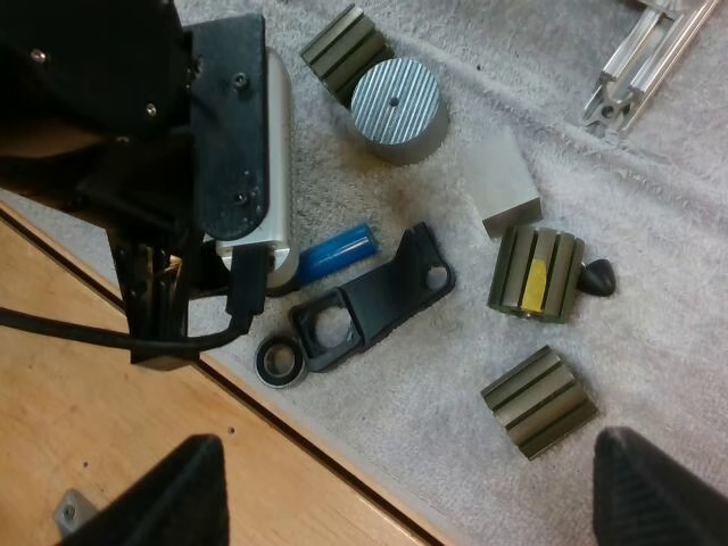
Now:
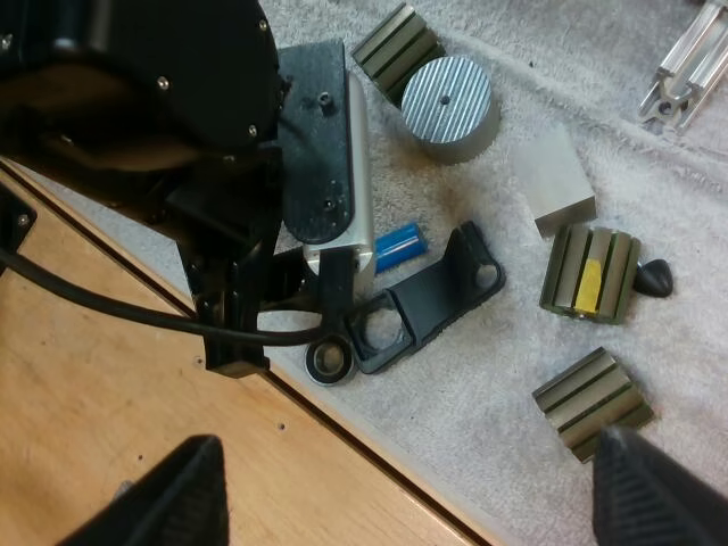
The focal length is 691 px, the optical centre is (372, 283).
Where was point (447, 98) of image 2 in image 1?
[396, 100]
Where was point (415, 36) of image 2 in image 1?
[364, 38]
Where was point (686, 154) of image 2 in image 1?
[628, 156]
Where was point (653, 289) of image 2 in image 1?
[596, 288]
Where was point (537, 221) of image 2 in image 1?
[485, 222]
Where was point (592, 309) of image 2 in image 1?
[537, 309]
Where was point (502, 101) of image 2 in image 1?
[450, 104]
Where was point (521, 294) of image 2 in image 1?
[470, 294]
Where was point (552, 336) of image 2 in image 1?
[500, 335]
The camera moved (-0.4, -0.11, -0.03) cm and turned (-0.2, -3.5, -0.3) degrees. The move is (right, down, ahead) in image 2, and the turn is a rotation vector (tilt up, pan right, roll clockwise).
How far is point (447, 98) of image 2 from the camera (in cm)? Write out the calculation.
Same point in image 1: (396, 100)
Lens distortion: small
Without the rotation = (396, 100) rotated by (0.2, 3.5, 0.3) degrees = (439, 97)
Parallax in x = 439 − 447 = -8 px, too small to triangulate
Estimated depth ≈ 37.0 cm
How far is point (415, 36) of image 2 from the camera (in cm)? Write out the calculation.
Same point in image 1: (364, 38)
Lens distortion: small
Without the rotation = (364, 38) rotated by (0.2, 3.5, 0.3) degrees = (408, 35)
Parallax in x = 408 − 415 = -7 px, too small to triangulate
Estimated depth ≈ 37.6 cm
